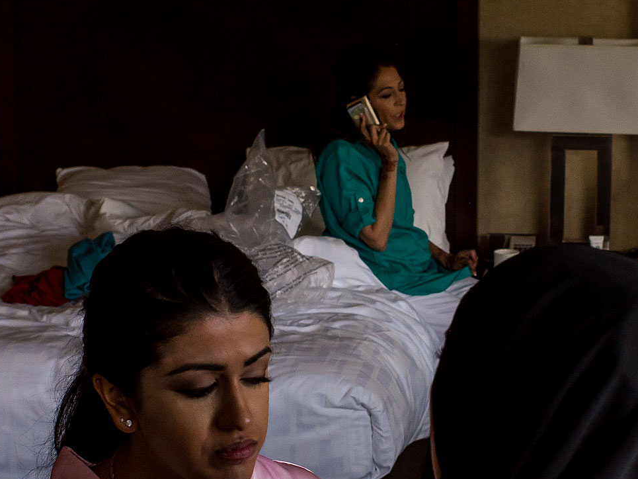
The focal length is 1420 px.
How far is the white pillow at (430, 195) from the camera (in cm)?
486.7
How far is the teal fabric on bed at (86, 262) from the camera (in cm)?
394.7
